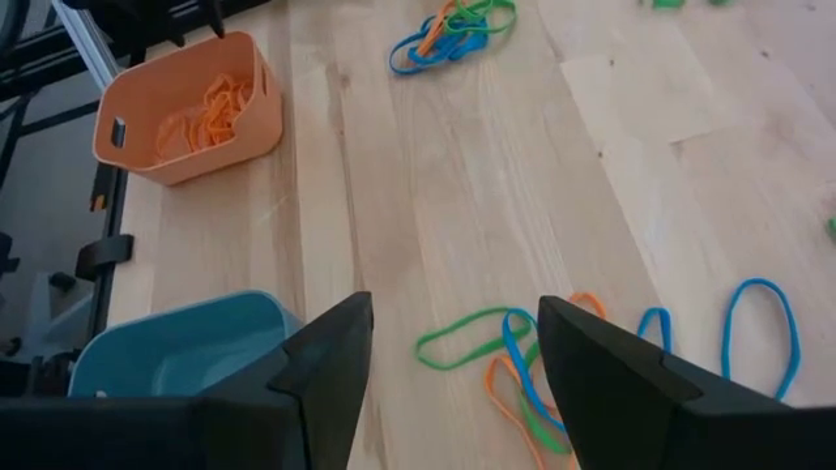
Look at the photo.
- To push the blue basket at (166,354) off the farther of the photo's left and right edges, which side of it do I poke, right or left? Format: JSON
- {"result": "left"}
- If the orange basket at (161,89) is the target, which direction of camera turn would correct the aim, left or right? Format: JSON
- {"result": "left"}
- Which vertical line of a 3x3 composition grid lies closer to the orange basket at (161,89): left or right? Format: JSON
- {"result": "left"}
